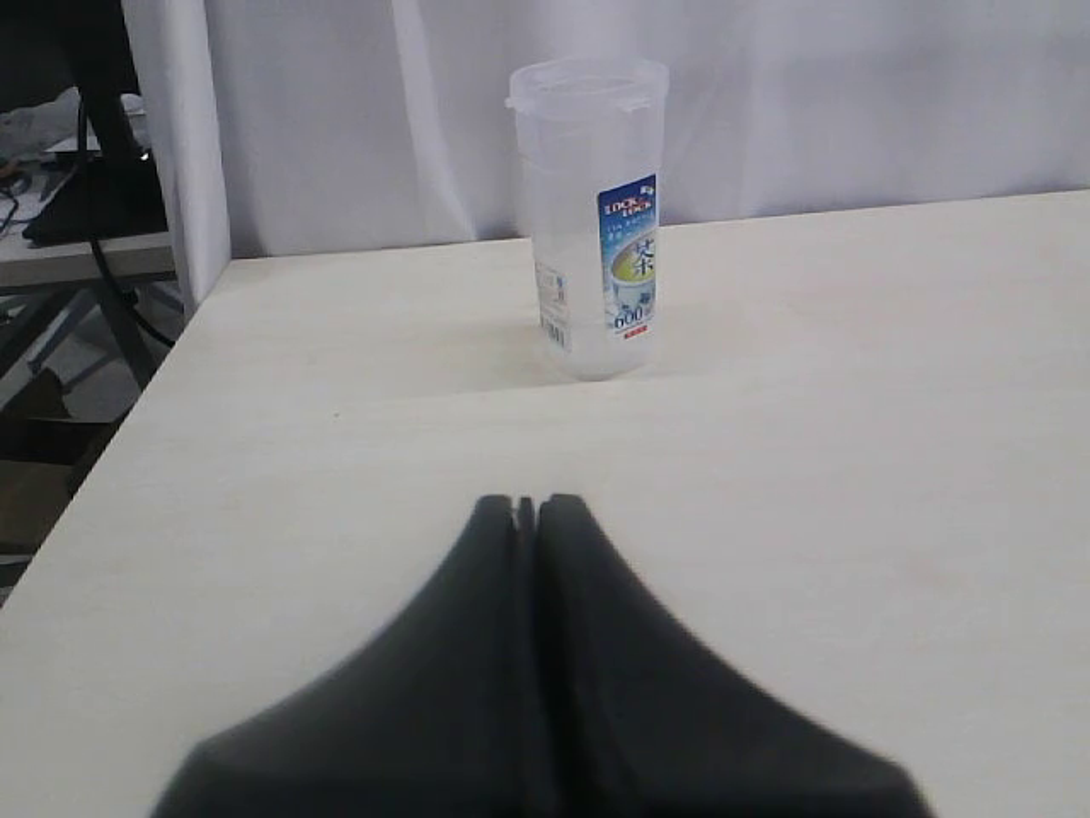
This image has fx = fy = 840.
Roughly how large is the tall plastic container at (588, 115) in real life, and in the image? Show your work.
Real size ≈ 18.0 cm
Edges: (587, 58), (587, 377)
Apparent size = 377 − 58 = 319 px
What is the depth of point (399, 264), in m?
0.660
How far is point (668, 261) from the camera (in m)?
0.627
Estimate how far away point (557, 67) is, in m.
0.467
